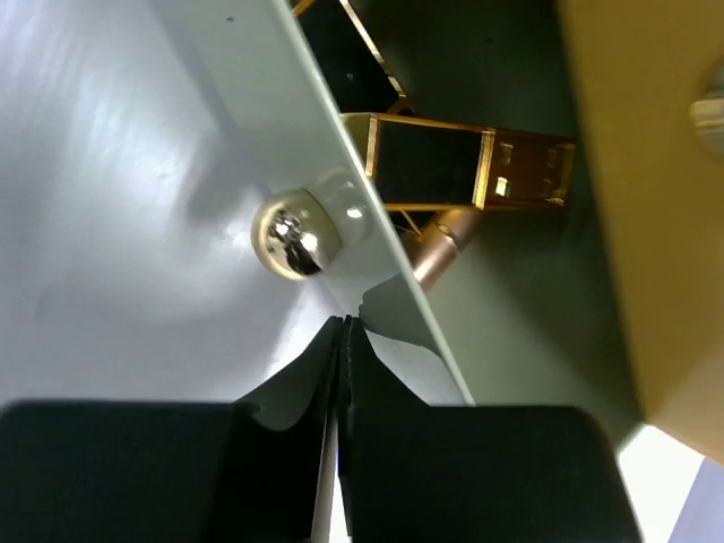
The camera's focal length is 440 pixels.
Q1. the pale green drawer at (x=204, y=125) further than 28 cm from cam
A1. nope

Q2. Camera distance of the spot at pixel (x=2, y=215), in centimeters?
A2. 13.1

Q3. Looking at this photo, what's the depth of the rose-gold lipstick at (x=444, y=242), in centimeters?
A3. 13.9

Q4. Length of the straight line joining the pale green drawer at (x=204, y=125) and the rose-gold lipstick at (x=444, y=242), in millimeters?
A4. 90

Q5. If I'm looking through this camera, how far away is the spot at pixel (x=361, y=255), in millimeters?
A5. 120

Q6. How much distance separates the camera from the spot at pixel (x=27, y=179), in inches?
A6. 5.2

